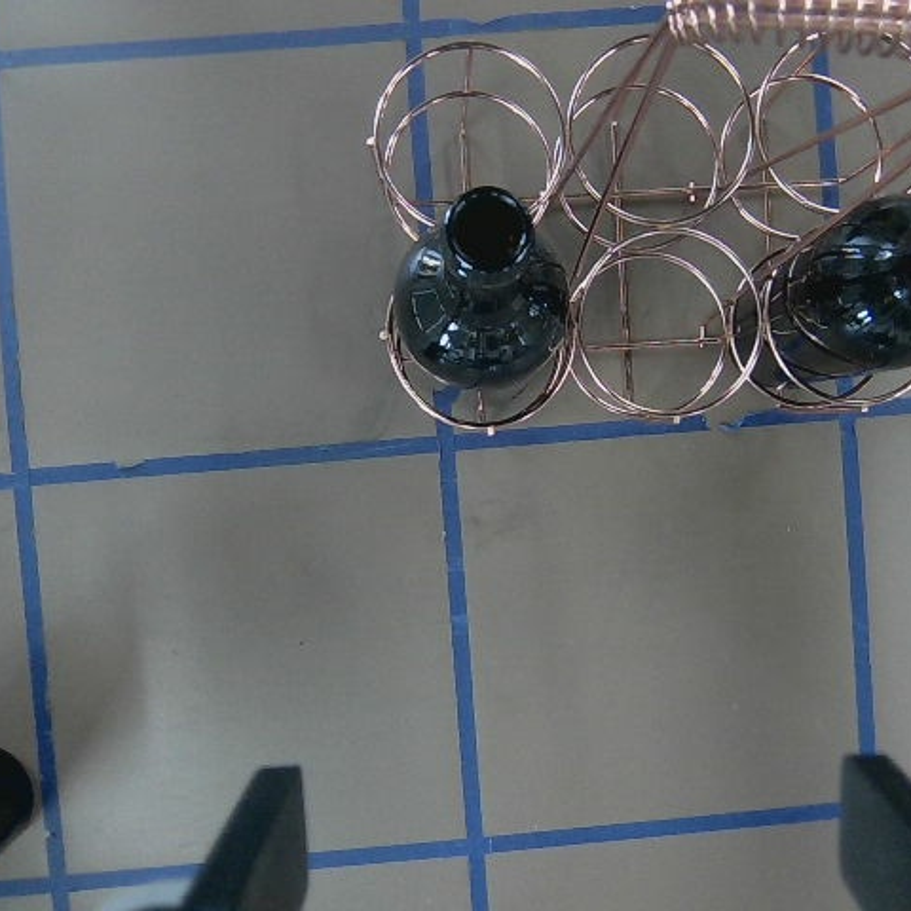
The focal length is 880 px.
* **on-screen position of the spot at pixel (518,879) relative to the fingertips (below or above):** below
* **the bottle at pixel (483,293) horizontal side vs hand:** left
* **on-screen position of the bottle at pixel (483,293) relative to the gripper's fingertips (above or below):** above
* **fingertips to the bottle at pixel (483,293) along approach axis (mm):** 133
